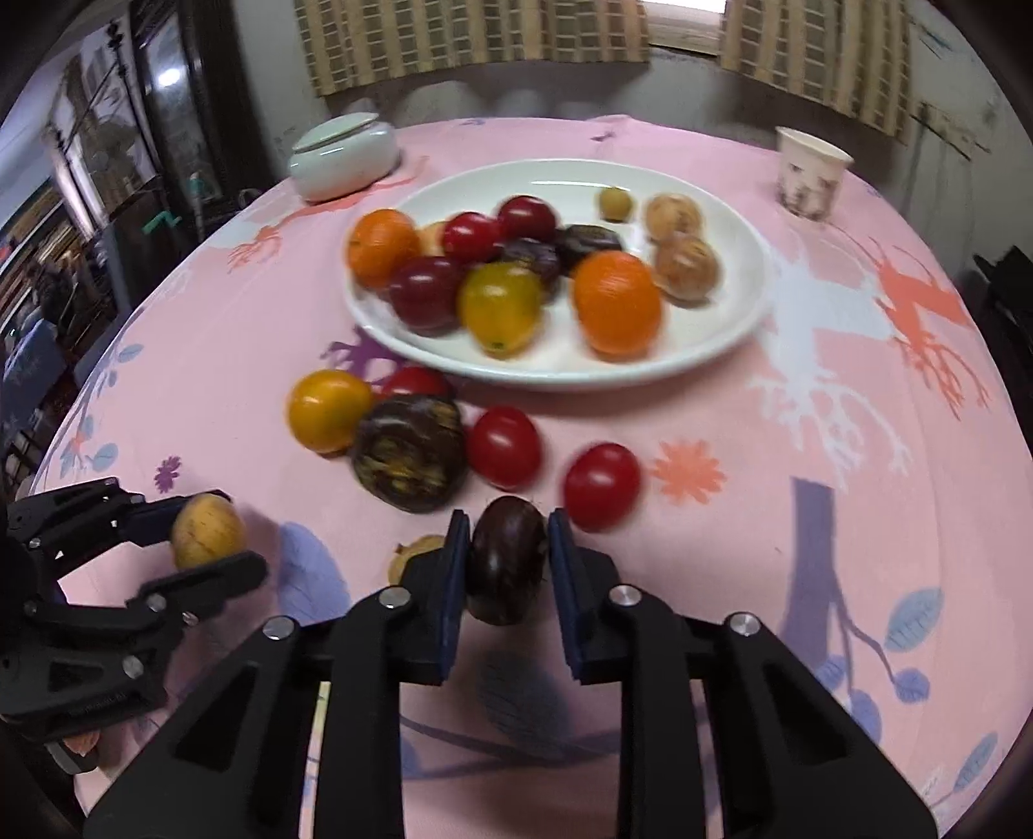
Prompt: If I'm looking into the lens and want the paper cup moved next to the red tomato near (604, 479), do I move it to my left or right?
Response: Right

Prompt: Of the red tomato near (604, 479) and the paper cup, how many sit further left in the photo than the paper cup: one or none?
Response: One

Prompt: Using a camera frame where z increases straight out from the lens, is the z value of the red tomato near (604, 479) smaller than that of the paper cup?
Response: Yes

